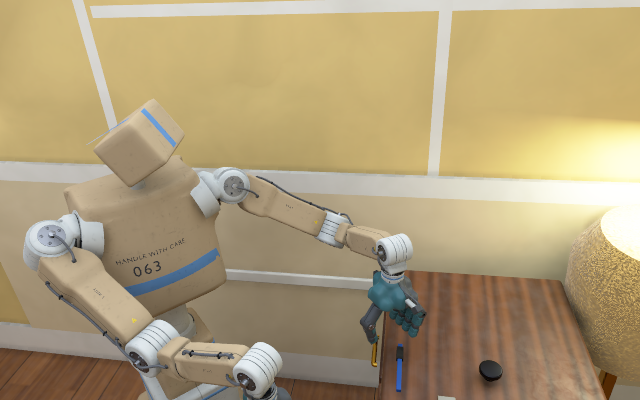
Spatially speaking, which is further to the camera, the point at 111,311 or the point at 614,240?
the point at 614,240

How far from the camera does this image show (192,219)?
1.335 metres

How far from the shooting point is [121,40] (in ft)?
5.458

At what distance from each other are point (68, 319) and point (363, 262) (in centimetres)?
154.4

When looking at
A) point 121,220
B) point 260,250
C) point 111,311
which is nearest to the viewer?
point 111,311

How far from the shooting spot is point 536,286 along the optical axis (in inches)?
63.92

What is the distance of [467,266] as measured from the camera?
188.0 cm

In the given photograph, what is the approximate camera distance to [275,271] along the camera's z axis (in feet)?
6.737

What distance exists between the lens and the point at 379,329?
6.972ft

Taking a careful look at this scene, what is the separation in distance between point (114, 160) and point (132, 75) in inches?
27.78

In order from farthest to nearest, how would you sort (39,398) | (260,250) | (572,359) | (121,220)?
(39,398) → (260,250) → (572,359) → (121,220)

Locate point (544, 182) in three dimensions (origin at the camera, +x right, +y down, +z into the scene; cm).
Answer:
(75.6, -5.9, 165.3)

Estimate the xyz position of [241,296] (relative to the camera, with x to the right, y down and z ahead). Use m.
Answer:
(-0.346, 0.425, 2.161)

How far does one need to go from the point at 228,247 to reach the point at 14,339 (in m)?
1.469

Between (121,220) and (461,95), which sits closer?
(121,220)

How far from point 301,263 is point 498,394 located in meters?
0.942

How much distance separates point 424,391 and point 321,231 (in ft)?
1.754

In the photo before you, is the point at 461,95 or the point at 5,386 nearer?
the point at 461,95

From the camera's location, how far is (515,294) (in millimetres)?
1596

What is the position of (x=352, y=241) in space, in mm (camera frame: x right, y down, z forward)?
(94, 120, 1414)

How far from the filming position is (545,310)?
1.528 metres

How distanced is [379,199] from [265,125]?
49.0cm

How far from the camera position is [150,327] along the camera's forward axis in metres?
1.126
